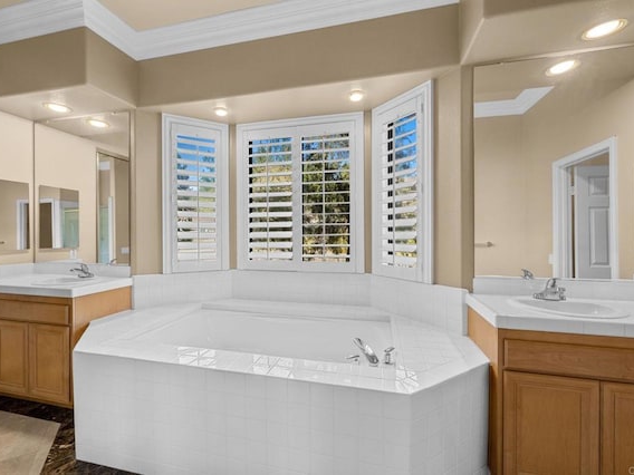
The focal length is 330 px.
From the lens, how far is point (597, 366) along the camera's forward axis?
1.49 metres

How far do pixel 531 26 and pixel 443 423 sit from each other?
2.01 meters

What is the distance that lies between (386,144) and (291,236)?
1107 mm

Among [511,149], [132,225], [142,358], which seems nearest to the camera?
[142,358]

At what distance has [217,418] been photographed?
5.16 feet

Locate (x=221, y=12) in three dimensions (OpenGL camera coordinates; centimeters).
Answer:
(-69, 163, -236)

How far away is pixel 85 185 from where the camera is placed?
2.90m

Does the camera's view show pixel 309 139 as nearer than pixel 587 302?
No

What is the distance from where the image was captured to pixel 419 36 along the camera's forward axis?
214cm

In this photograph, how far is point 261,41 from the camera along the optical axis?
2411 mm

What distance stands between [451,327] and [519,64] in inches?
65.8

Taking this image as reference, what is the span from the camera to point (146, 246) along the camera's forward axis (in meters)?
2.75

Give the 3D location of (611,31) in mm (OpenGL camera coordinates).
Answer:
(1567, 1100, -1818)

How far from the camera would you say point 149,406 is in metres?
1.67

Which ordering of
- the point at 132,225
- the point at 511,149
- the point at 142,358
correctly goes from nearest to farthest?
the point at 142,358
the point at 511,149
the point at 132,225

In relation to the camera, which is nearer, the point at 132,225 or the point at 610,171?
the point at 610,171

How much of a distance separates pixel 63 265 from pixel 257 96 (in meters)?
2.35

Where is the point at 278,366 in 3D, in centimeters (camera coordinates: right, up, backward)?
(-19, -64, -162)

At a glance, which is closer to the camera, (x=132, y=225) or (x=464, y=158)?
(x=464, y=158)

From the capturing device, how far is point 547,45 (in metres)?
1.90

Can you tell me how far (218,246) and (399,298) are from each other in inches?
65.5

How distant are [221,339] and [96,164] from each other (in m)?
1.89

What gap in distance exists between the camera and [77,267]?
9.56 ft
